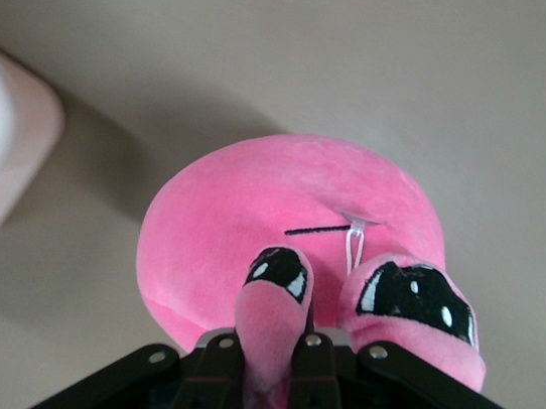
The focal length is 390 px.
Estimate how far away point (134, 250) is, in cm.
44.5
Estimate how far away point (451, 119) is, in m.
0.470
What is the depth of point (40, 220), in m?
0.427
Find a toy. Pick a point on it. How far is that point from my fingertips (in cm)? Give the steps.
Where the fingertips would meet: at (278, 310), depth: about 16.4 cm
Toy: at (276, 223), depth: about 19.7 cm
Ahead = object depth - fingertip depth = 19.7 - 16.4 = 3.3 cm
Right of the fingertips: about -0.3 cm
Down from the fingertips: about -3.2 cm
Distance = sqrt(ahead^2 + right^2 + down^2) = sqrt(3.3^2 + (-0.3)^2 + (-3.2)^2) = 4.6 cm
